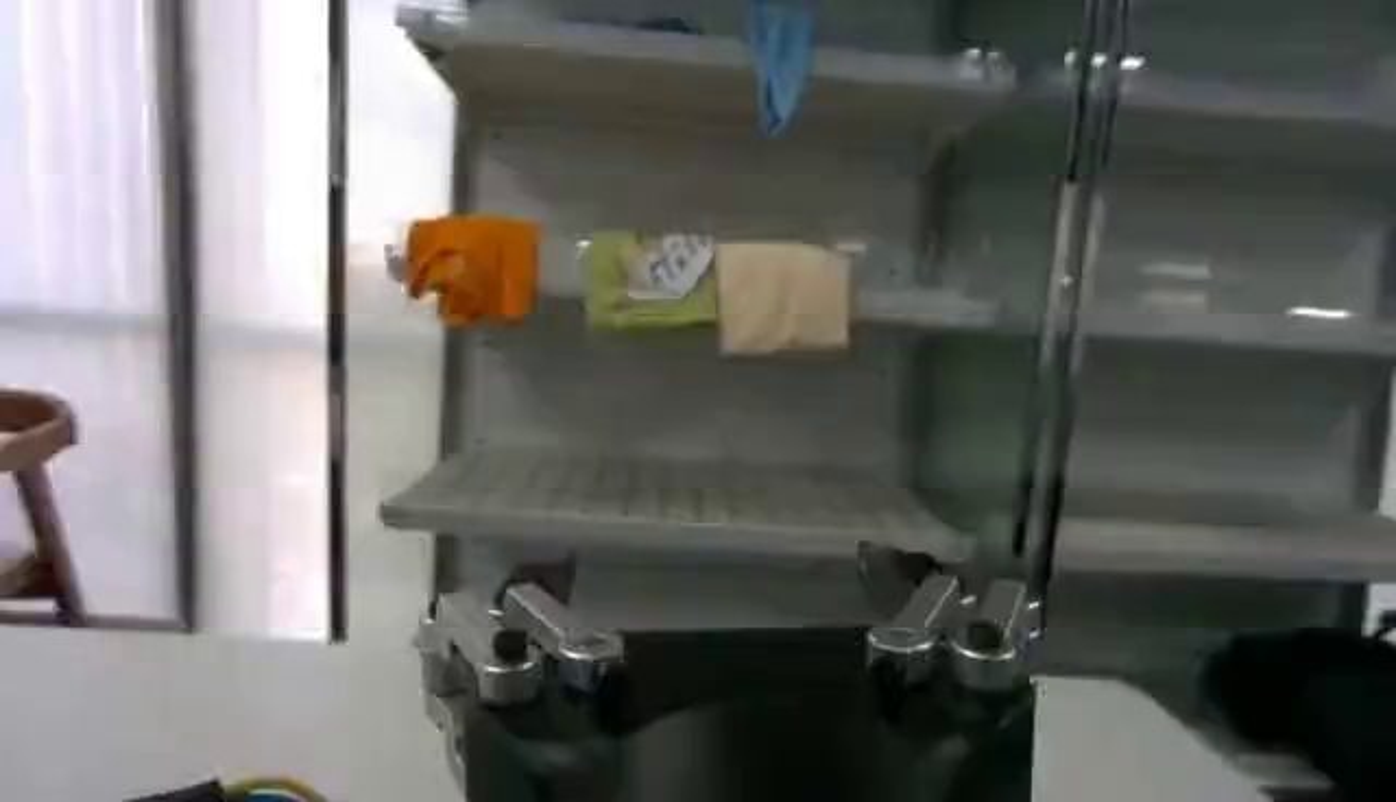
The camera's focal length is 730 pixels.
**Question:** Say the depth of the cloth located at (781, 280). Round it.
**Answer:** ~41 inches

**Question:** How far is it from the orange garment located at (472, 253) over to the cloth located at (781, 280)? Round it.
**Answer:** ~17 inches

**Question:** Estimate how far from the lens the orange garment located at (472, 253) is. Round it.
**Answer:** ~40 inches

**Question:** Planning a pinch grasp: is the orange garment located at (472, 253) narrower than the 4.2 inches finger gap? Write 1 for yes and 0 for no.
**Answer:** 0

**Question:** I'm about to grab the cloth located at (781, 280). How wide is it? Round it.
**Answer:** ~8 inches

